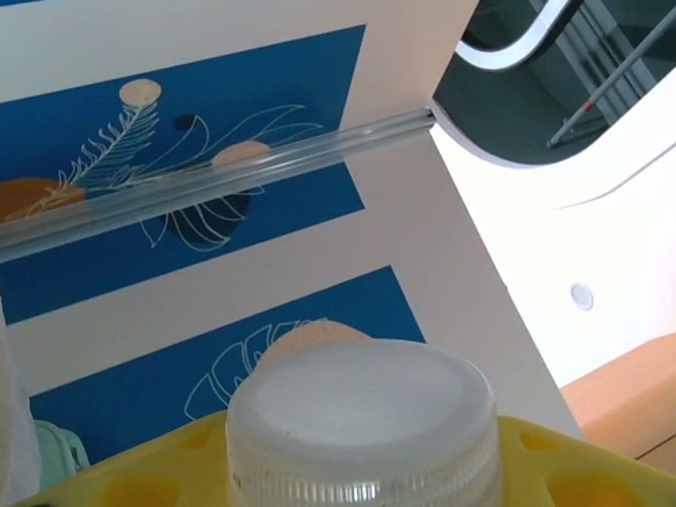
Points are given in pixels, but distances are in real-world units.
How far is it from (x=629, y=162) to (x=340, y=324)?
1516mm

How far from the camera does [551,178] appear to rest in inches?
88.24

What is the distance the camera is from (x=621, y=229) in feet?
6.651

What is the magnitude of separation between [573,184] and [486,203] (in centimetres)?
53.1

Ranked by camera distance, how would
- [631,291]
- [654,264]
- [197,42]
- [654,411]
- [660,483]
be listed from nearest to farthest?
[660,483], [197,42], [654,411], [654,264], [631,291]

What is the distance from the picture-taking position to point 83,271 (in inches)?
32.72

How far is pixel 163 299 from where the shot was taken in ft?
2.746

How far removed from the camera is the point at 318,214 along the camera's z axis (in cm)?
92.7

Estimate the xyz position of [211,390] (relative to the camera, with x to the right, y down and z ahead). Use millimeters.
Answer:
(-187, 203, 801)

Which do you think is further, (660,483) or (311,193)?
(311,193)

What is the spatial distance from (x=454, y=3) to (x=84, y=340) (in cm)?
72.4

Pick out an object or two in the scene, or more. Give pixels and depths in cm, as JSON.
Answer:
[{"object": "white cap", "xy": [360, 424], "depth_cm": 6.6}]

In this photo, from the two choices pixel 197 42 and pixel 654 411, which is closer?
pixel 197 42

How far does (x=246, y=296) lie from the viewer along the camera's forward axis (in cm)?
85.9

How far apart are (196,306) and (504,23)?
2.453m

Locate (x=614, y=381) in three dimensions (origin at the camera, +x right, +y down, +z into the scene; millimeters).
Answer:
(1027, 474, 1935)

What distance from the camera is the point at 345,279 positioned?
0.898 m

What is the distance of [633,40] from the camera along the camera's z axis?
2.085 metres
